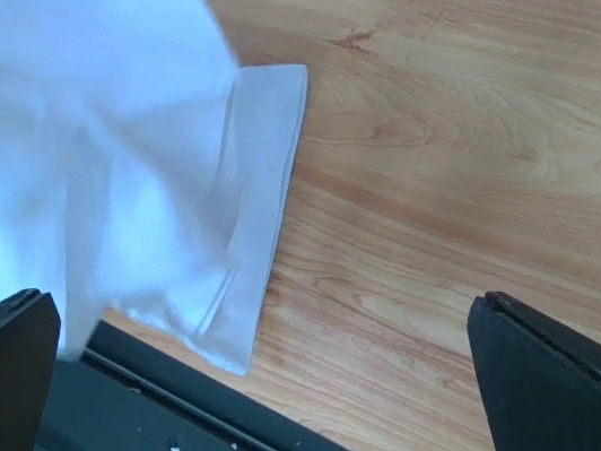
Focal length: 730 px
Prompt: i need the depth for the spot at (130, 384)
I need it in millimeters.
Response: 434

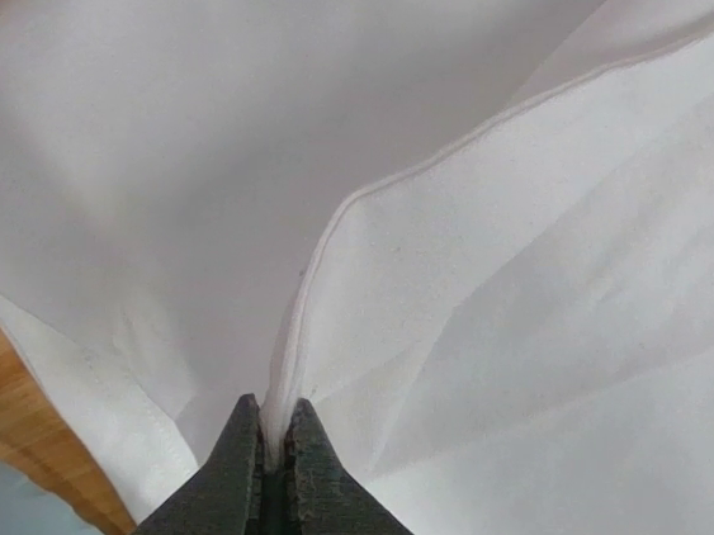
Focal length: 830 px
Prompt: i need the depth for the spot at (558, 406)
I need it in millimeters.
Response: 233

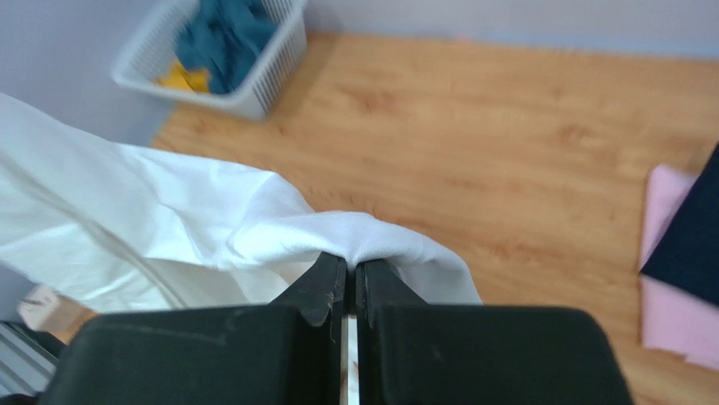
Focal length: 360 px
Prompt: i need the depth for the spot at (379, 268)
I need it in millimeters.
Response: 106

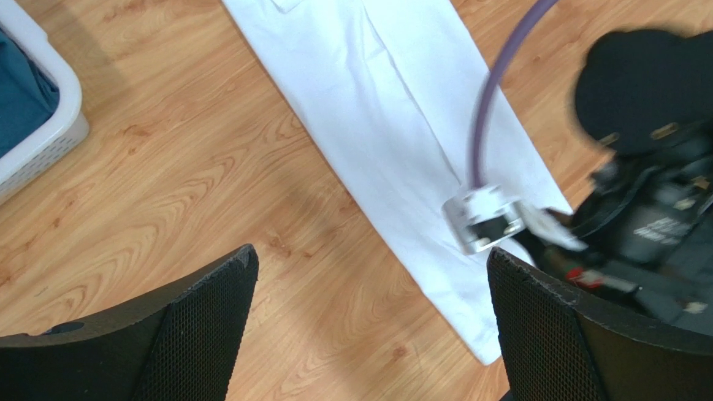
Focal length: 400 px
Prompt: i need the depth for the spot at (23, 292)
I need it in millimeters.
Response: 384

